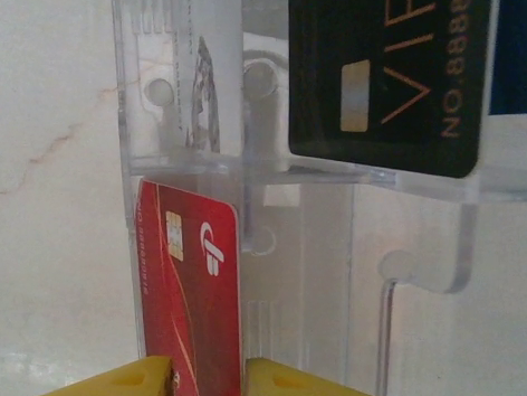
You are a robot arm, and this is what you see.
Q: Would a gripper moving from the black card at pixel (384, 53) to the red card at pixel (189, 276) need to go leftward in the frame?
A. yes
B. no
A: A.
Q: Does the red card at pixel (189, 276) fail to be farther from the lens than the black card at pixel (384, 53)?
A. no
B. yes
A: A.
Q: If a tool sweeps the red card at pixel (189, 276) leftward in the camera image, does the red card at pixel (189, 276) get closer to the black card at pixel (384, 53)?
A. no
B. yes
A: A.
